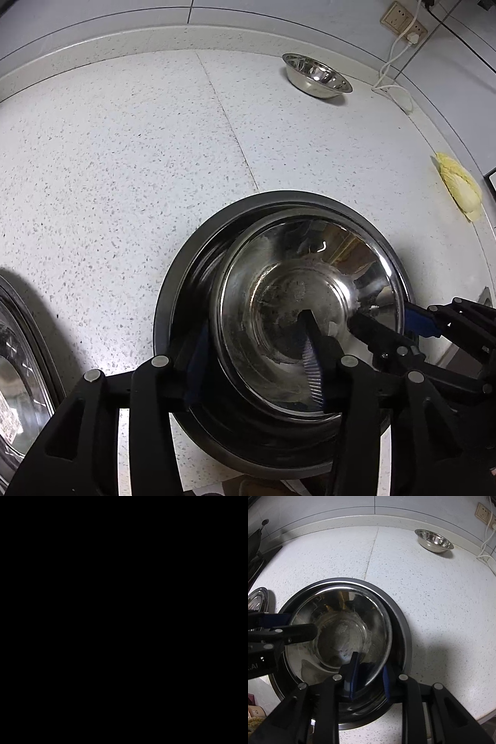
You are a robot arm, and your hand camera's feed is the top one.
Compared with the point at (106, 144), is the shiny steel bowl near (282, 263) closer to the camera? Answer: yes
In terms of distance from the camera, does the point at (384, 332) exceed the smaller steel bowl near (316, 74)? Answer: no
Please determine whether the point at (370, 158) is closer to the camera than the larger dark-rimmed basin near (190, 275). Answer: no
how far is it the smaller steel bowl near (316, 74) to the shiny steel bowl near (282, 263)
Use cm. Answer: 37.7 centimetres
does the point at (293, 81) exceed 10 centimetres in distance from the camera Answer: yes
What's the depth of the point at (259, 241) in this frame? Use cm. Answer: 13.5 centimetres
